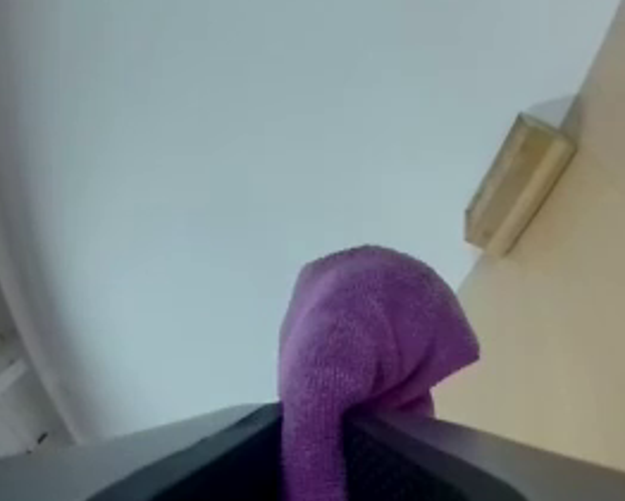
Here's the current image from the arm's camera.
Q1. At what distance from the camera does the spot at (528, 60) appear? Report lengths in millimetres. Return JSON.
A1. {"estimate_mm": 515}

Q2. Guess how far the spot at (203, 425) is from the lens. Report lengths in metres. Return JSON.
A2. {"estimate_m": 0.085}

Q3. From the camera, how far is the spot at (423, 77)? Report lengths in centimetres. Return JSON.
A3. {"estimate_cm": 58.6}

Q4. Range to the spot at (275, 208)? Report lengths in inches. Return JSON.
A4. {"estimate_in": 32.7}

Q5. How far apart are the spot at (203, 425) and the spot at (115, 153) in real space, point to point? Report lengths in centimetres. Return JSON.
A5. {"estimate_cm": 97.6}

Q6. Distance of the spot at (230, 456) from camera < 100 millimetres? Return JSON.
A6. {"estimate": true}

